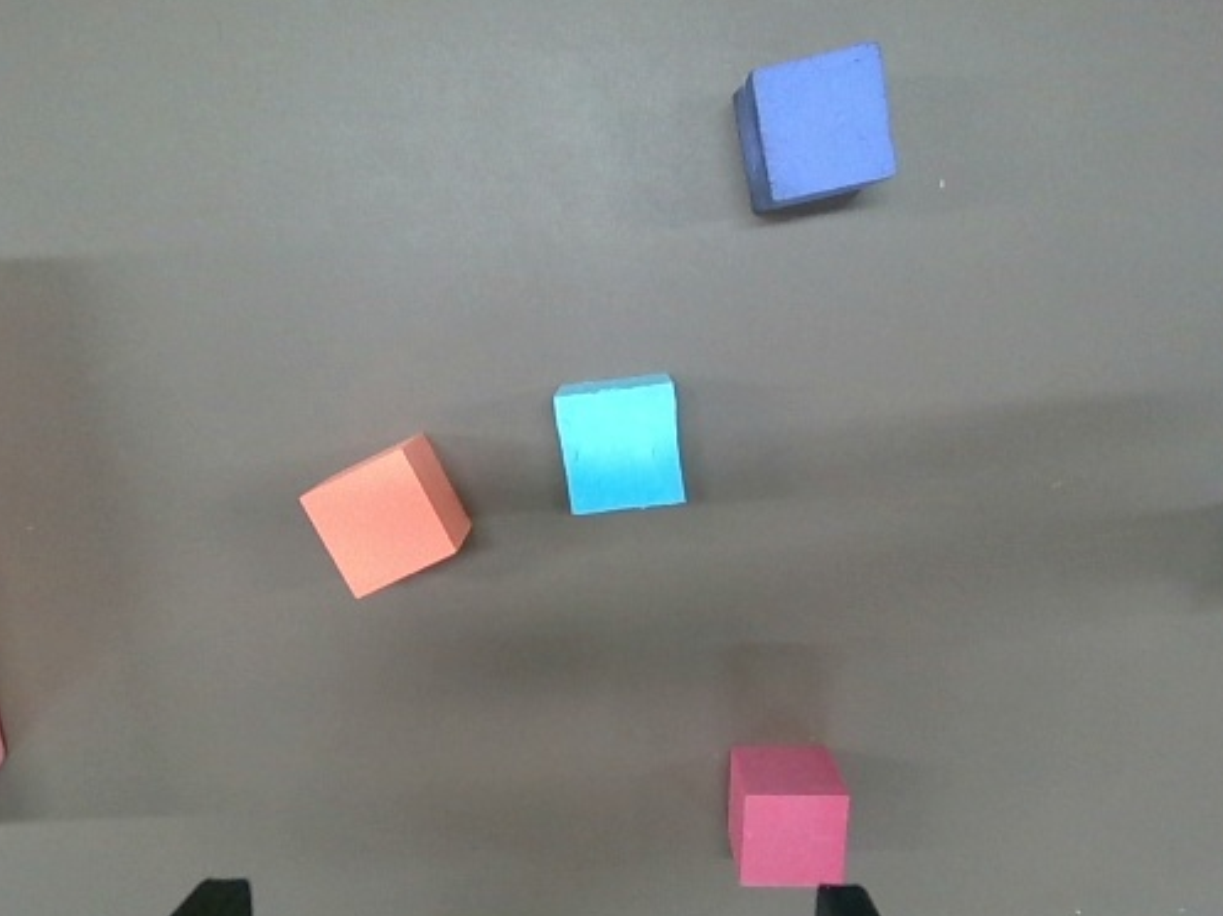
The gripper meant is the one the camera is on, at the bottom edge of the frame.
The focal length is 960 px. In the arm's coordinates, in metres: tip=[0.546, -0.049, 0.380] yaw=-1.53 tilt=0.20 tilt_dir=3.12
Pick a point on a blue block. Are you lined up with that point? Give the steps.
Blue block: at (616, 444)
Where the gripper would land: (585, 481)
Offset right in the picture ≈ 0.016 m
Offset up in the picture ≈ 0.018 m
Picture right, in the arm's axes = (cos(yaw), sin(yaw)) = (cos(-1.53), sin(-1.53)) = (0.041, -0.999)
Picture up, in the arm's axes = (-sin(yaw), cos(yaw)) = (0.999, 0.041)
Move = offset right * picture right + offset up * picture up = 0.016 * (0.041, -0.999) + 0.018 * (0.999, 0.041) = (0.019, -0.015) m
Goal = tip + move = (0.546, -0.049) + (0.019, -0.015) = (0.565, -0.064) m
Length of the move = sqrt(0.019^2 + (-0.015)^2) = 0.024 m
Lined up (within 0.02 m)? 0.024 >= 0.02, so no
